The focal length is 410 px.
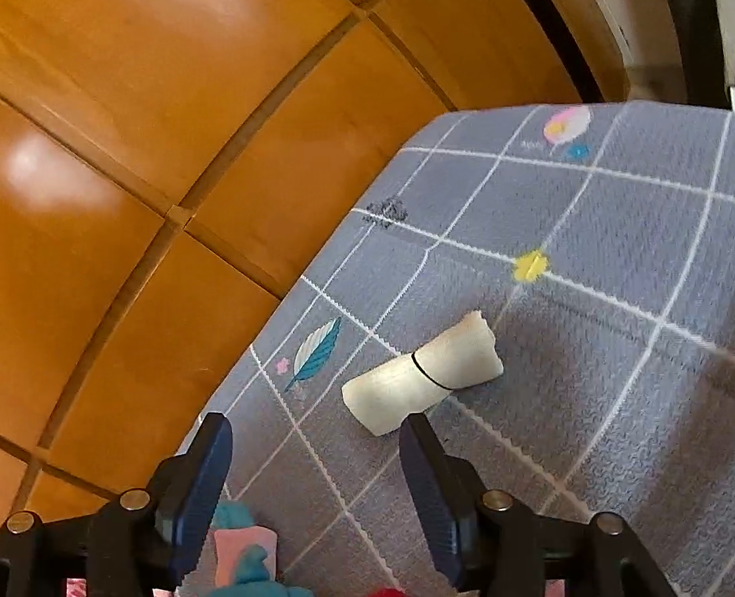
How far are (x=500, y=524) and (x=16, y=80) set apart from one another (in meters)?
0.54

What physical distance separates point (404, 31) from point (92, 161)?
18.20 inches

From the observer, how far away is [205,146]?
0.42 meters

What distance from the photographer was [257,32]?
1.332 ft

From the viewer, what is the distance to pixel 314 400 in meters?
0.34

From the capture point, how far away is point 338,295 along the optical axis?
0.41 meters

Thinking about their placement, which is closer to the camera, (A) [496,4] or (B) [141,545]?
(B) [141,545]

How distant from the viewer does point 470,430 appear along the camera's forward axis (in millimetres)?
233

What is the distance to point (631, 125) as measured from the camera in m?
0.26

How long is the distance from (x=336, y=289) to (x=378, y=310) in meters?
0.08

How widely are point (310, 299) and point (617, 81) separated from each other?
93.4cm

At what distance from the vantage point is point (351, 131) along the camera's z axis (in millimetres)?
506

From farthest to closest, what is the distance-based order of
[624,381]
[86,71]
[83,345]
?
[83,345], [86,71], [624,381]

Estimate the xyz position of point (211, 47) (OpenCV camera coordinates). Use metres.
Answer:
(-0.173, -0.299, 0.384)

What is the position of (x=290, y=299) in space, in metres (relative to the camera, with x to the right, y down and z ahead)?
(-0.090, 0.001, 0.472)

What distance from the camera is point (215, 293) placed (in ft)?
1.54

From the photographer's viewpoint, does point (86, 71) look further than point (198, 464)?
Yes

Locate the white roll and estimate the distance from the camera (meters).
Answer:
(422, 384), 0.244 meters
